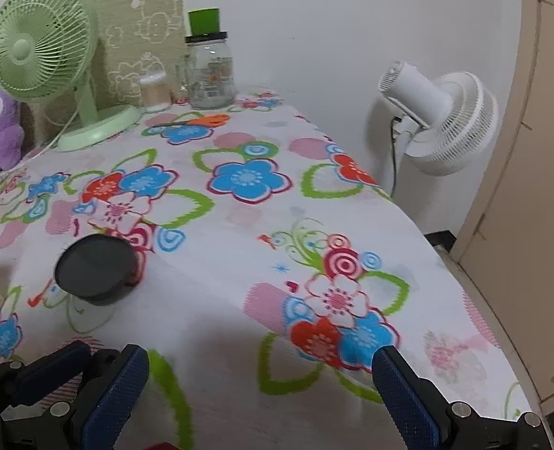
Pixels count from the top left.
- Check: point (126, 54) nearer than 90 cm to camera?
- Yes
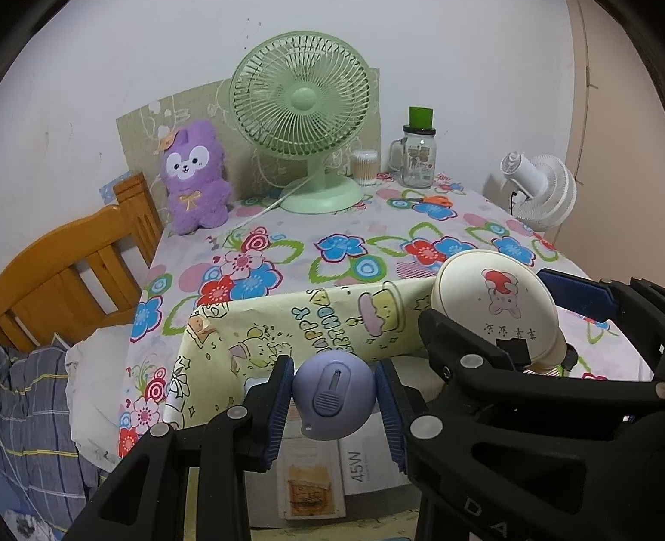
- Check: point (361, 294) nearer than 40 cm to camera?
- Yes
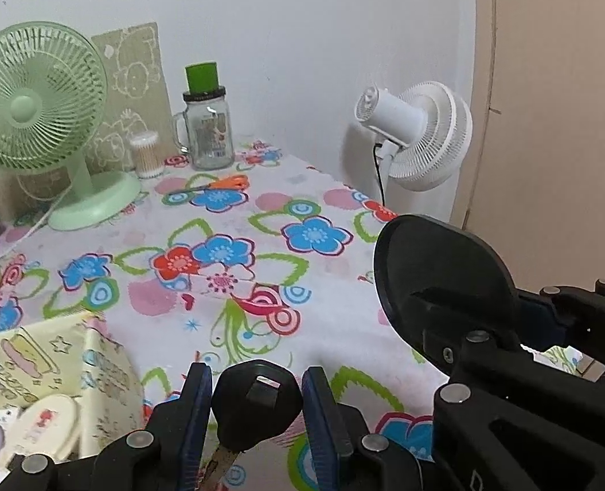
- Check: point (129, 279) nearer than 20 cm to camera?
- No
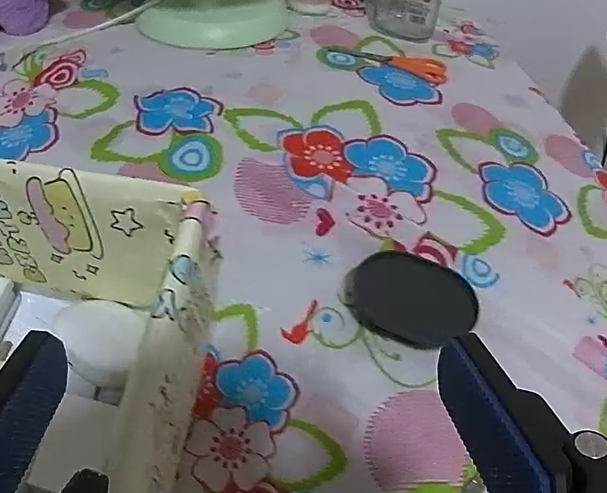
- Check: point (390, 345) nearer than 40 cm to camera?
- Yes
